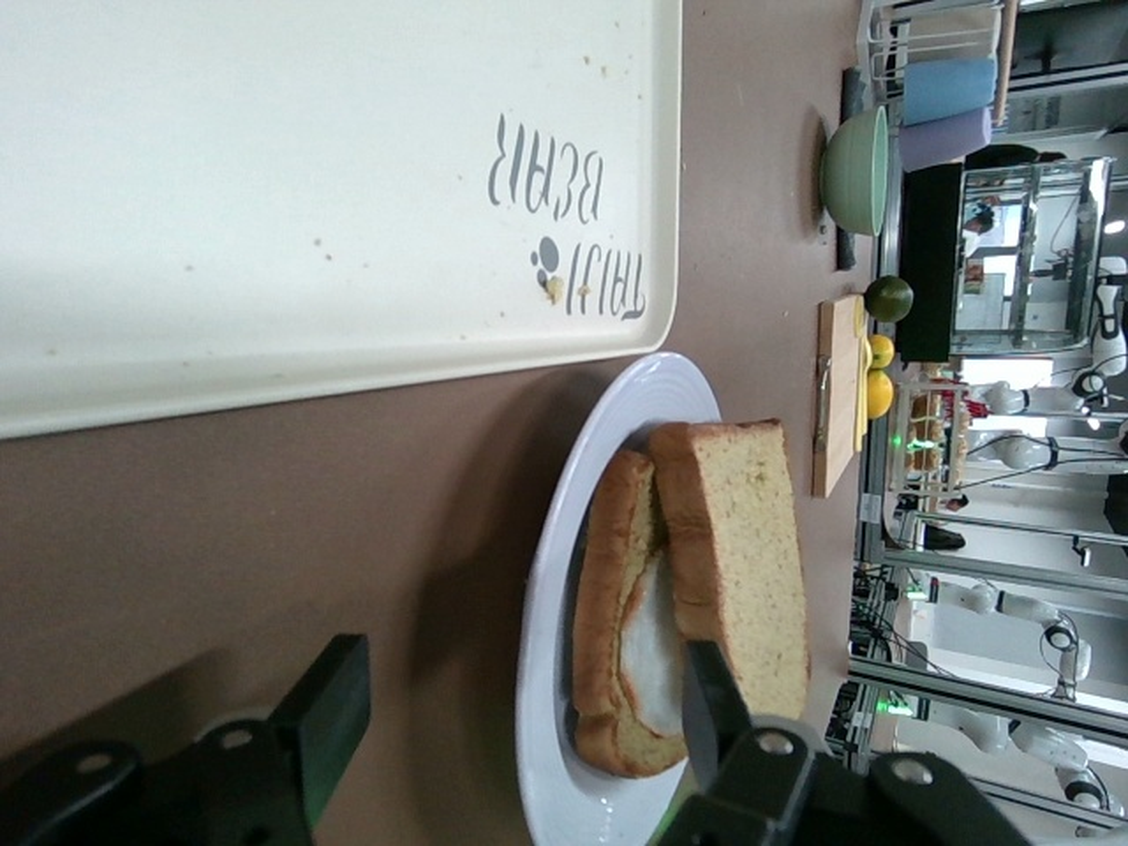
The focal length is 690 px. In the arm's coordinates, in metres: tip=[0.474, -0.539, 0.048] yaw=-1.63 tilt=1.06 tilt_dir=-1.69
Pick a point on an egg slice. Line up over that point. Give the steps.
Egg slice: at (654, 656)
Going straight down, the gripper lands at: (362, 642)
Gap right in the image ≈ 0.118 m
Gap up in the image ≈ -0.047 m
Image right, in the arm's axes = (cos(yaw), sin(yaw)) = (cos(-1.63), sin(-1.63)) = (-0.059, -0.998)
Image up, in the arm's axes = (-sin(yaw), cos(yaw)) = (0.998, -0.059)
Move = gap right * image right + gap up * image up = 0.118 * (-0.059, -0.998) + (-0.047) * (0.998, -0.059) = (-0.054, -0.115) m
Goal = tip + move = (0.474, -0.539) + (-0.054, -0.115) = (0.420, -0.654) m
Distance to move = sqrt((-0.054)^2 + (-0.115)^2) = 0.127 m
Lined up already (within 0.02 m)? 0.127 >= 0.02, so no
